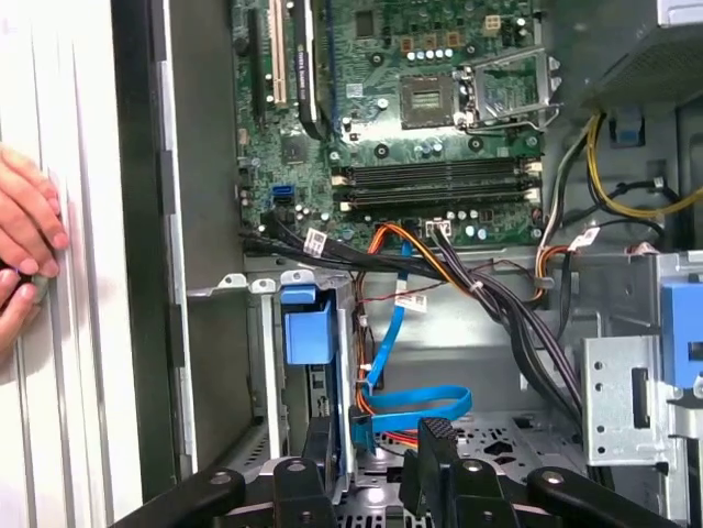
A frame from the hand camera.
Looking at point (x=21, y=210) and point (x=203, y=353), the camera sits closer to point (x=203, y=353).
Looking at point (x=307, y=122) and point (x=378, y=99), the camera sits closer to point (x=307, y=122).
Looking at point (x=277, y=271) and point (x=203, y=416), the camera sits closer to point (x=203, y=416).
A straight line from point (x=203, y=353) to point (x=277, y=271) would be 0.11m long.
